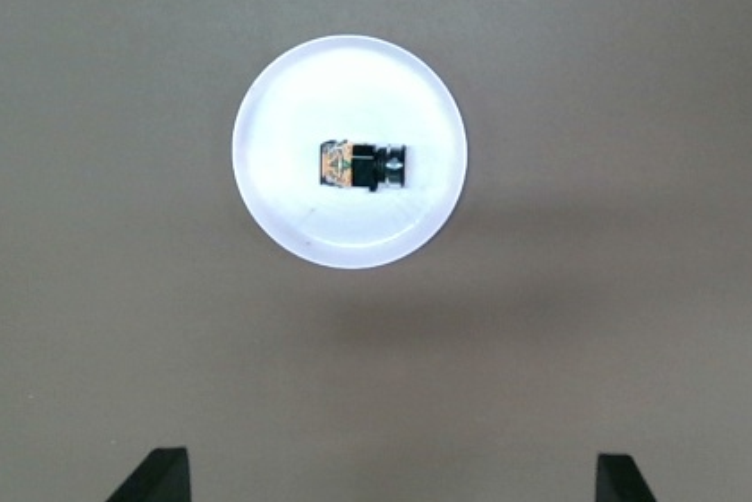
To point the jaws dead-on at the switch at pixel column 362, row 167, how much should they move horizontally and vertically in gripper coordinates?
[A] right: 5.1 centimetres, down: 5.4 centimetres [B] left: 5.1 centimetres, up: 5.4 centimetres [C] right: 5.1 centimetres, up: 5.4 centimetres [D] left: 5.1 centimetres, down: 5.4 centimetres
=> B
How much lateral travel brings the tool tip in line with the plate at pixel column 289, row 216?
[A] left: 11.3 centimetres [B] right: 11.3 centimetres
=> A
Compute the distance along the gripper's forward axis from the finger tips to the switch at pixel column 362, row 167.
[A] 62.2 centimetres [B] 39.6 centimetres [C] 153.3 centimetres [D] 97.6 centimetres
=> B
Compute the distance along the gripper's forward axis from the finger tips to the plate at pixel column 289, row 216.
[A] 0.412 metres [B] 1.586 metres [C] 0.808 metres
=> A
